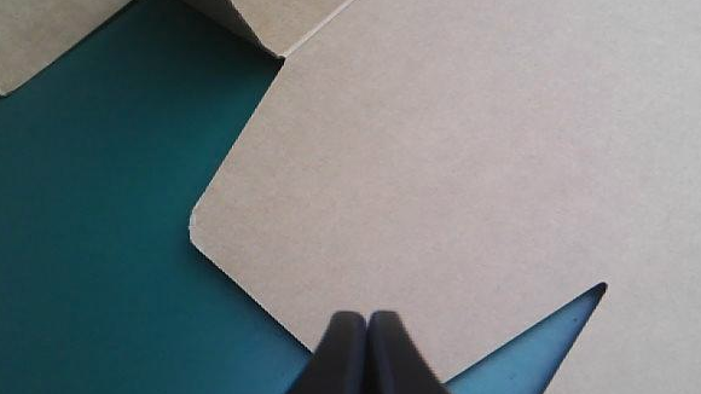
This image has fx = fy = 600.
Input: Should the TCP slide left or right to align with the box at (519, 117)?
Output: right
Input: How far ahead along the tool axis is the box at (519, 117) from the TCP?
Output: 176mm
